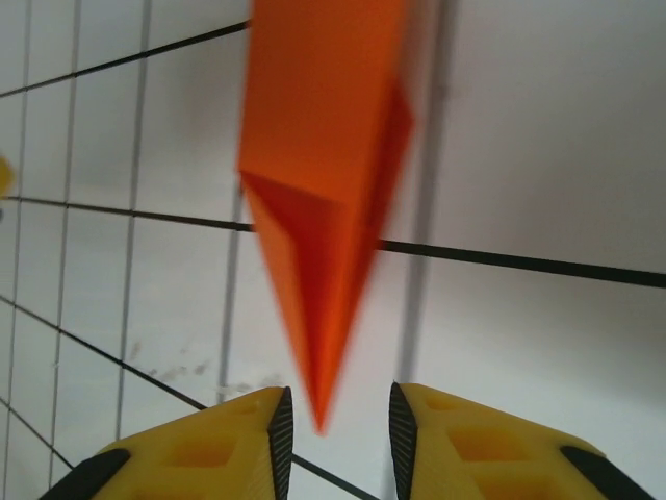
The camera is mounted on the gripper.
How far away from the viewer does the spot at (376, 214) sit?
That's 156 millimeters.
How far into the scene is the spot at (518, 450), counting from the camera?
Depth: 63 millimeters.
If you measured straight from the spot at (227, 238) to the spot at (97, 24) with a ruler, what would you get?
~212 millimeters
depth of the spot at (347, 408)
It's 168 millimeters away.
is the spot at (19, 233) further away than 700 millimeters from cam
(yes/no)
No
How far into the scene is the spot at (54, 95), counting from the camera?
It's roughly 336 millimeters from the lens.
